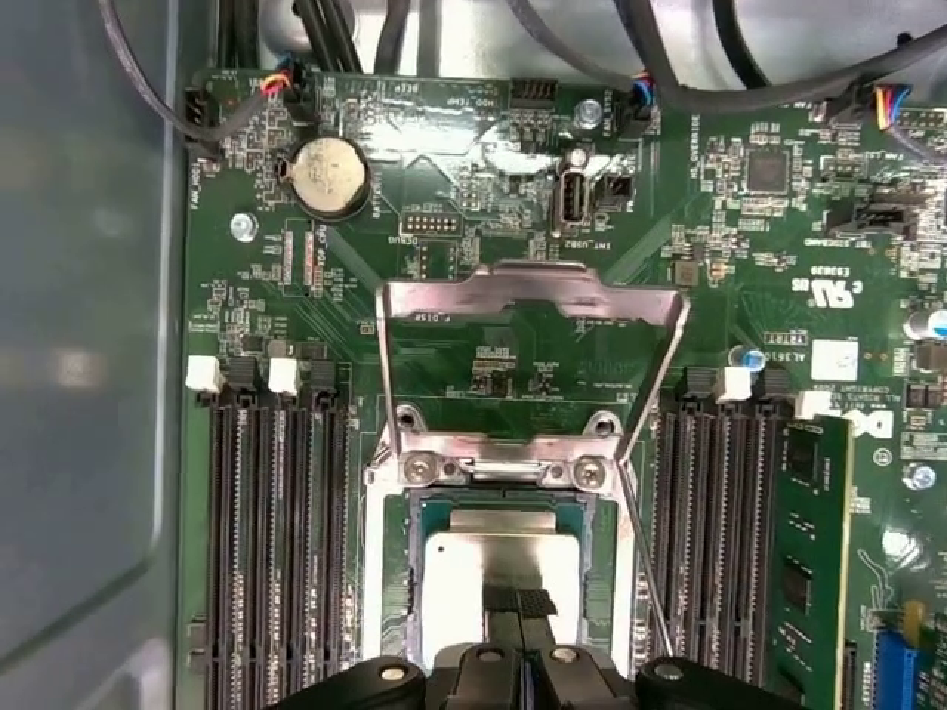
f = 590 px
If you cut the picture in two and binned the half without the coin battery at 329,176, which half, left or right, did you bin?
right
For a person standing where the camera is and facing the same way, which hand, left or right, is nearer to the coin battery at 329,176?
left
